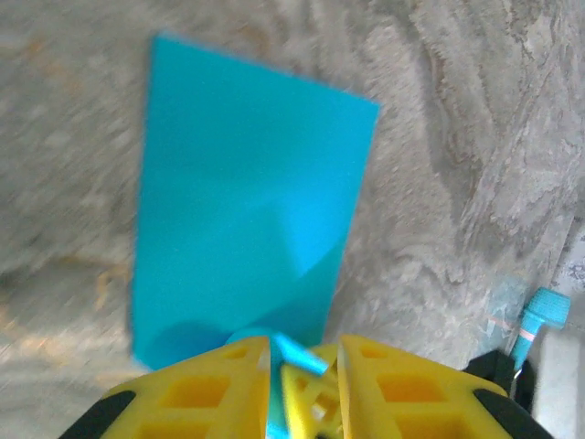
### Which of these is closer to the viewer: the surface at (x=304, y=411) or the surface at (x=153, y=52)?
the surface at (x=153, y=52)

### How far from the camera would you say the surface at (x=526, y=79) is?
about 27.7 cm

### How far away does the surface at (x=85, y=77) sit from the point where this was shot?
about 9.1 cm

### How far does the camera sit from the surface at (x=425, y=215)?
about 22.9 cm

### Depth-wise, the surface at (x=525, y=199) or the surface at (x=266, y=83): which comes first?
the surface at (x=266, y=83)

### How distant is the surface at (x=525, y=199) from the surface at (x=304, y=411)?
about 32.2 cm

